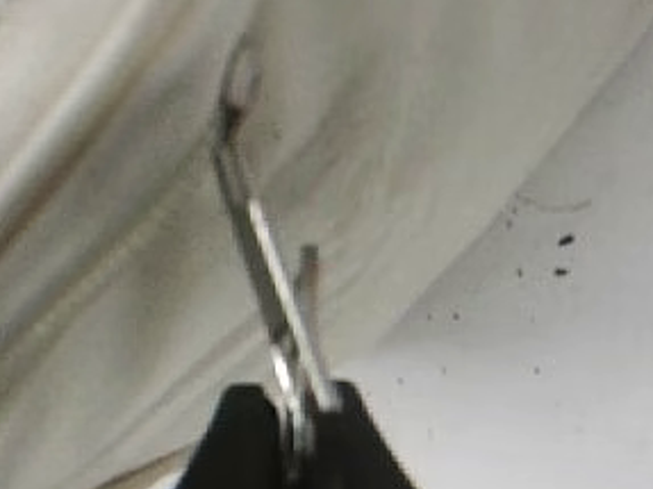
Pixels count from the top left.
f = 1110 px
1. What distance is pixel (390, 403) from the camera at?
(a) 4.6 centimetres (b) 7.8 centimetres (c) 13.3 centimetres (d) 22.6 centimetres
d
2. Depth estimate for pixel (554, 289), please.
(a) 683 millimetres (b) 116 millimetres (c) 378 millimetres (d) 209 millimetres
d
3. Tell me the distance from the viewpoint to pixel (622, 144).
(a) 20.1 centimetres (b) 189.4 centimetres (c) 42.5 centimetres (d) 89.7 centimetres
a
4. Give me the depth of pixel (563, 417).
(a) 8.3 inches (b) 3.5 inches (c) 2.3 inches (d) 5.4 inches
a
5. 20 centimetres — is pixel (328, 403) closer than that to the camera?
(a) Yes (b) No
a
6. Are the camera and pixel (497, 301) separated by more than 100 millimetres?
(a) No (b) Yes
b
